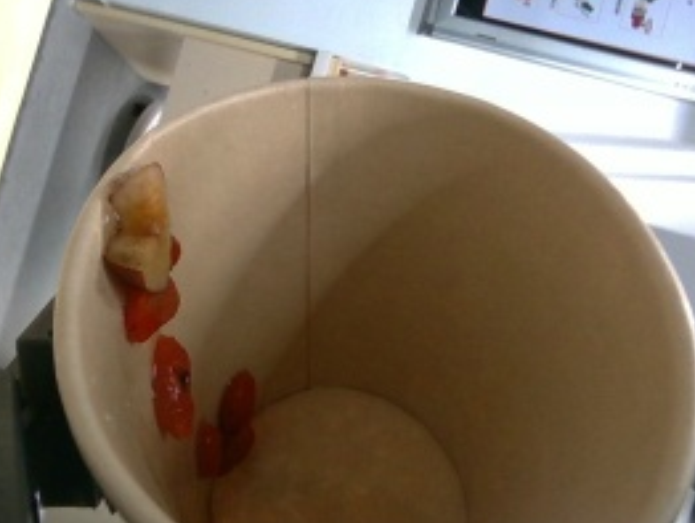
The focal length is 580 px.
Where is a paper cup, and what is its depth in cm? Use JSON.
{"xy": [420, 269], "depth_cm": 12.6}
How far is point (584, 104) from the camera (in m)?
1.405
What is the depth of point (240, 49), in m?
1.504
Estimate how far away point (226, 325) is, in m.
0.125
